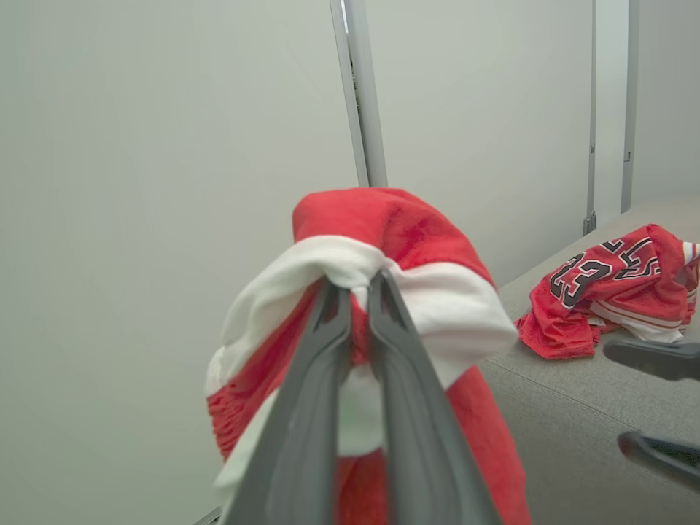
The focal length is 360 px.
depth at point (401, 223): 11.0 cm.
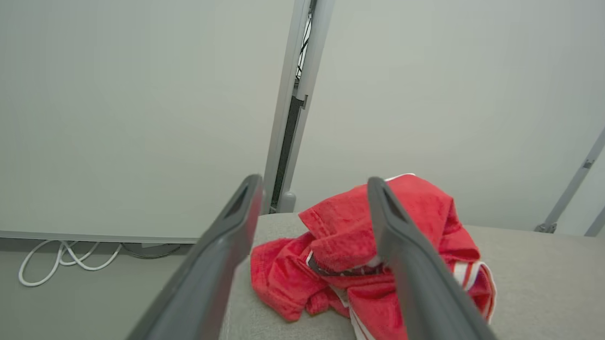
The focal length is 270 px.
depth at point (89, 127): 55.7 cm.
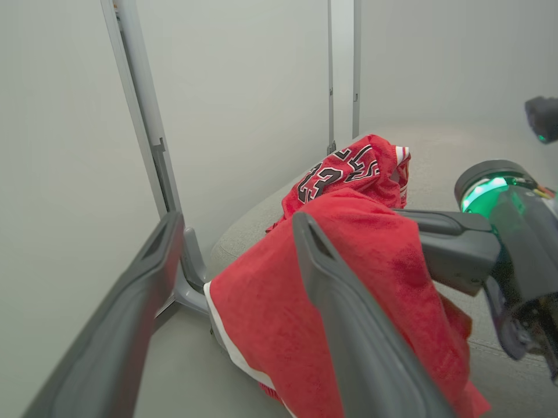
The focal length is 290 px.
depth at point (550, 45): 88.8 cm.
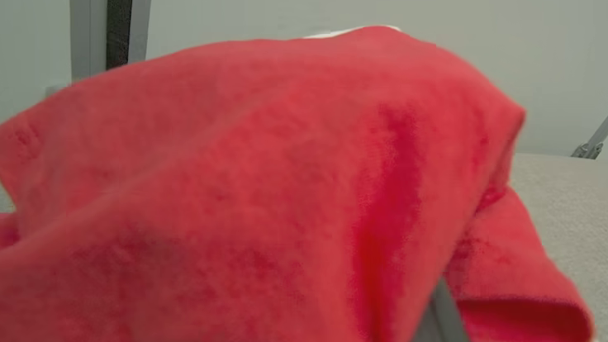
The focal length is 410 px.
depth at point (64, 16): 46.5 cm.
